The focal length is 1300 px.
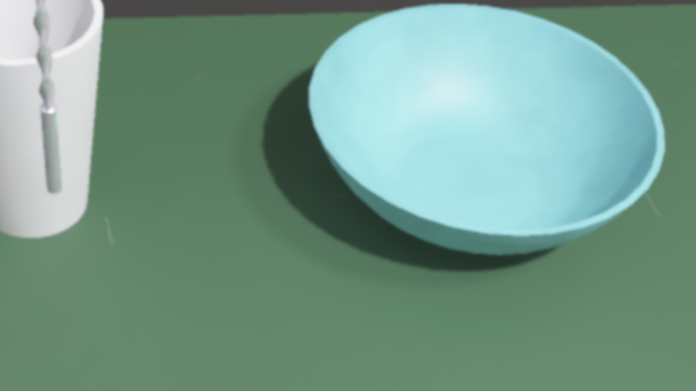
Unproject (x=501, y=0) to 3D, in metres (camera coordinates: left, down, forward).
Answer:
(-0.088, -0.112, 0.764)

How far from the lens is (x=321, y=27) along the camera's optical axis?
2.316ft

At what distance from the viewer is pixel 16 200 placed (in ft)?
1.81

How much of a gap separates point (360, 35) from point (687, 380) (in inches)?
8.66

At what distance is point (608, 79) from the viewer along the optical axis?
631 millimetres

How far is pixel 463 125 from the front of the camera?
2.134ft

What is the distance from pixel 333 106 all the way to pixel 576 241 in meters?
0.13

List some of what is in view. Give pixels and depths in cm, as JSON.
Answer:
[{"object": "bowl", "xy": [485, 127], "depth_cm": 65.1}]

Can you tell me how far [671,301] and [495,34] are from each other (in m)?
0.16

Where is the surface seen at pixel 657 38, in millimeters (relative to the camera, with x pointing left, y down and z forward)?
(-170, -86, 731)

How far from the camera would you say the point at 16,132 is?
1.707 feet

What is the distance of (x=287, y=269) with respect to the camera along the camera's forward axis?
57.3 cm

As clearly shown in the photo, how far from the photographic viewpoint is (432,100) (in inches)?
25.66

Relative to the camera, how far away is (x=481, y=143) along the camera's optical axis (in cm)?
64.3
